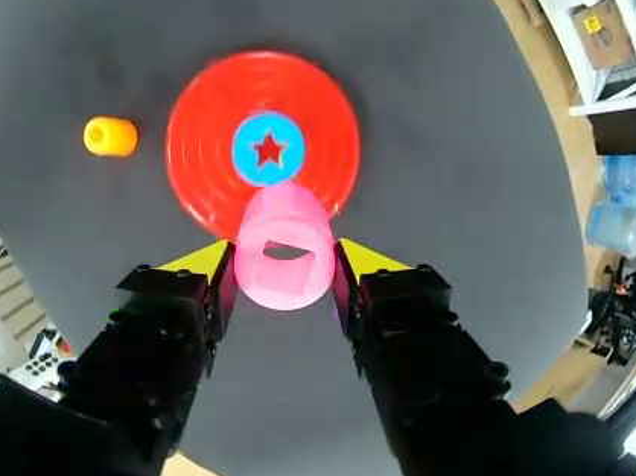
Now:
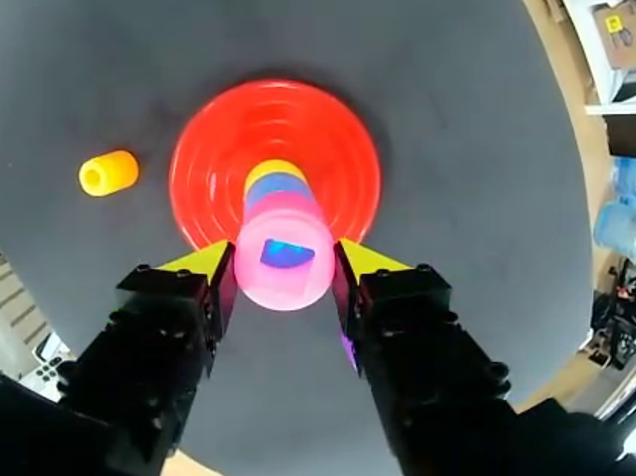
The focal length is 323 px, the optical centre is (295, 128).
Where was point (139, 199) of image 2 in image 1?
[137, 168]
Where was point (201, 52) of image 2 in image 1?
[197, 33]
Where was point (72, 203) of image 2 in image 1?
[74, 170]
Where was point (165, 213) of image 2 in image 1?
[159, 181]
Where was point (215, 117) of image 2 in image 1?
[209, 86]
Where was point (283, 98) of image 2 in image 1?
[270, 67]
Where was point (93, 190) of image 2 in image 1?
[97, 149]
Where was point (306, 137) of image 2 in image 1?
[291, 103]
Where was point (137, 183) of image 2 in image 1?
[136, 151]
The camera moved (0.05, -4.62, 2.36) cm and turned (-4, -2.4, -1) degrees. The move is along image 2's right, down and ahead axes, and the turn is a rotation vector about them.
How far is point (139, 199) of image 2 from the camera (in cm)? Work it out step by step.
Same point in image 1: (137, 168)
Lens distortion: too large to triangulate
Depth: about 25.3 cm
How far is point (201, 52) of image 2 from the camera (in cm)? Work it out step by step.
Same point in image 1: (197, 33)
Lens distortion: too large to triangulate
Depth: about 25.5 cm
